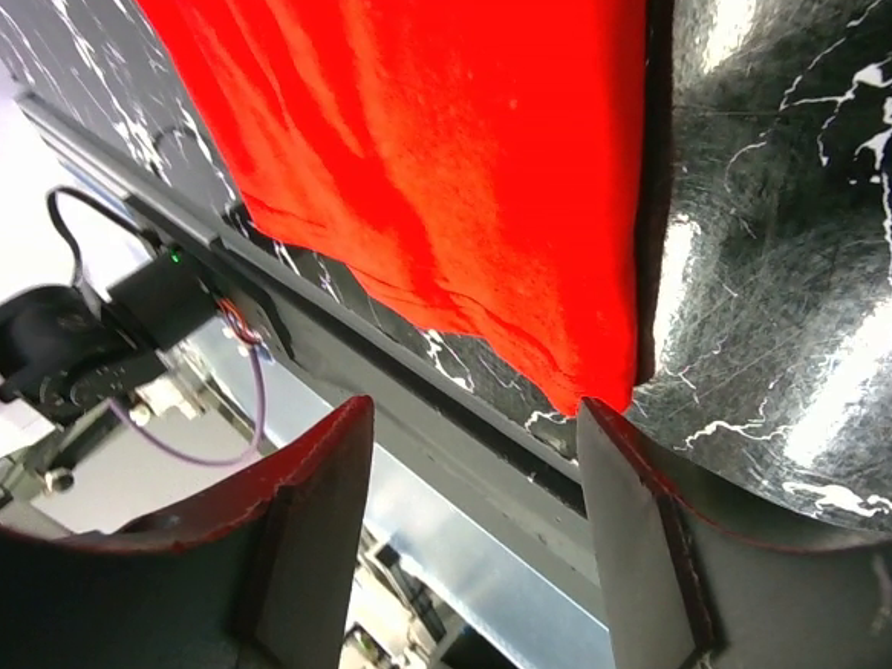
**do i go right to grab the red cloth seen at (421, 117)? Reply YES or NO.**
NO

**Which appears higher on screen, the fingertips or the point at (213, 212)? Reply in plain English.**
In the 2D image, the point at (213, 212) appears higher than the fingertips.

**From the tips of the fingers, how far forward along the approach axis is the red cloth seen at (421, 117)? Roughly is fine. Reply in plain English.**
The fingertips would draw even with the red cloth seen at (421, 117) after a forward move of 0.07 metres.

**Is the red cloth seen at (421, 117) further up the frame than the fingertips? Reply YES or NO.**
YES.

